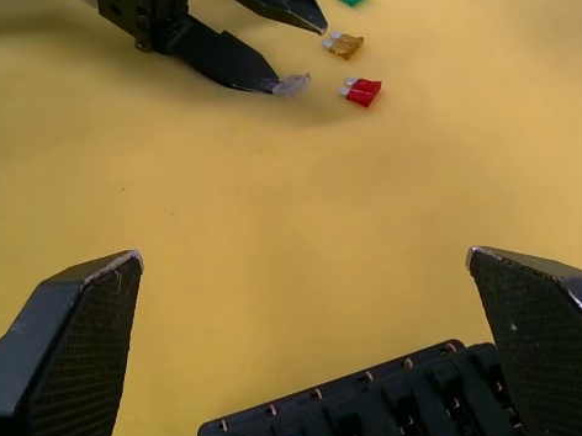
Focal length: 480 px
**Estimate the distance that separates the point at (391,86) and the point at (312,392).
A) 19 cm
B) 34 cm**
A

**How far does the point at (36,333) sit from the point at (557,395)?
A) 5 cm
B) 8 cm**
B

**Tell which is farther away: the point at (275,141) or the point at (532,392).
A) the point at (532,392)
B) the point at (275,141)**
B

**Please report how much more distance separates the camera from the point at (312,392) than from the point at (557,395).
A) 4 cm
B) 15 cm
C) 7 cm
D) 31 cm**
C

